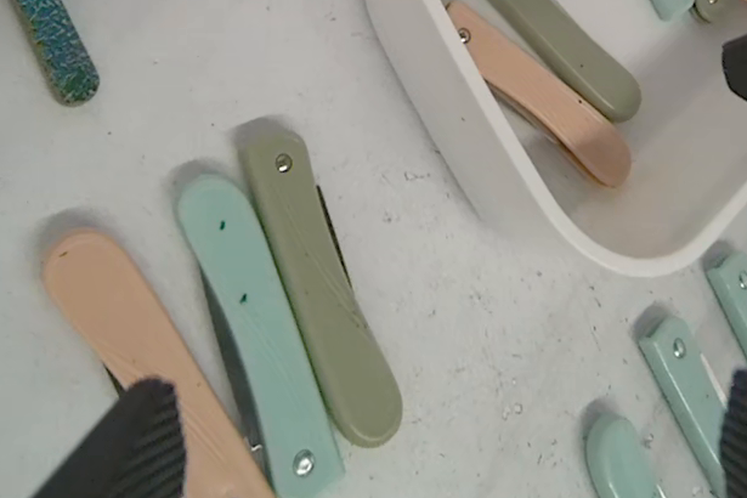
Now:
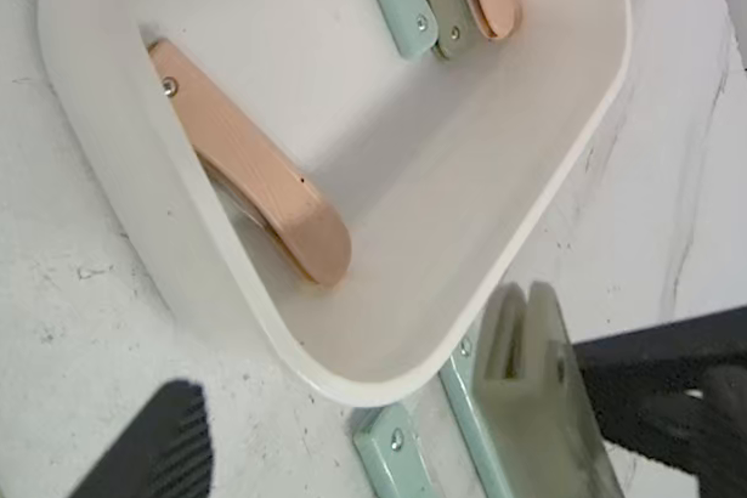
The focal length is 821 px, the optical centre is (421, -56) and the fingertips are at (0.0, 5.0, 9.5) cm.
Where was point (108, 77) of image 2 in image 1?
[415, 29]
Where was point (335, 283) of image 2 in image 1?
[620, 186]
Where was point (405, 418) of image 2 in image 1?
[684, 331]
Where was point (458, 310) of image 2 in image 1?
[719, 209]
